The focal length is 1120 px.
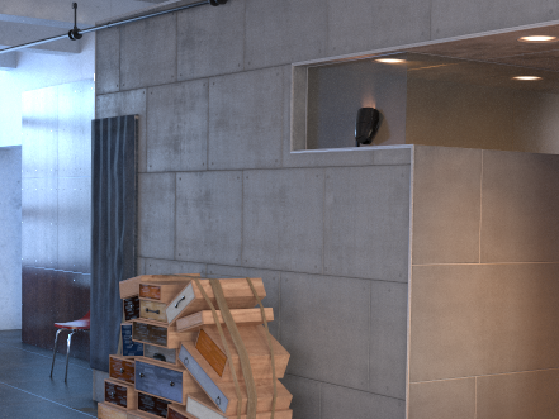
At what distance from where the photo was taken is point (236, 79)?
8176 mm

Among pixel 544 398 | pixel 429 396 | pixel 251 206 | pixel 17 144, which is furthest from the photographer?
pixel 17 144

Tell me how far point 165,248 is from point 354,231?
8.19ft

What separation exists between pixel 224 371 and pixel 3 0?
5050 mm

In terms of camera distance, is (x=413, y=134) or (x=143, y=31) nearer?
(x=413, y=134)

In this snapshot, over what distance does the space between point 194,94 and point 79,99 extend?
4.60 metres

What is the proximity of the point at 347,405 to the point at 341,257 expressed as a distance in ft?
3.08

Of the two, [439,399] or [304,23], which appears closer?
[439,399]

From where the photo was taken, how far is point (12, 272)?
1591 cm

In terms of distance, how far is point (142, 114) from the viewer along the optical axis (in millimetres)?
9410

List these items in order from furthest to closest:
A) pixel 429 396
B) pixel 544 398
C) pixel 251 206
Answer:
pixel 251 206 > pixel 544 398 > pixel 429 396

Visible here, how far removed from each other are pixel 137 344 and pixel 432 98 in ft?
9.01

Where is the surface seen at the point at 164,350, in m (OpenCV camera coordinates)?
(-0.77, 0.95, 7.57)

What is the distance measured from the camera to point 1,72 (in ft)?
49.5

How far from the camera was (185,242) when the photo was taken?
878cm

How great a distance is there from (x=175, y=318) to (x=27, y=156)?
7.55 m

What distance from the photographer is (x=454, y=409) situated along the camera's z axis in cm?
674

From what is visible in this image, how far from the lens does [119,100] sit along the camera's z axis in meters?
9.76

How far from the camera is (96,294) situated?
1004 centimetres

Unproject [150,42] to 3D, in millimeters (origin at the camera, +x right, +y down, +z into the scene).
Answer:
(-1038, -1346, 9299)

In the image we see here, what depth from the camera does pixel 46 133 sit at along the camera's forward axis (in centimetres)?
1378

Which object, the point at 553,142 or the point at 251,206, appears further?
the point at 251,206

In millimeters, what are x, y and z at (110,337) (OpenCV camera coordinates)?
(-1449, 1110, 9784)
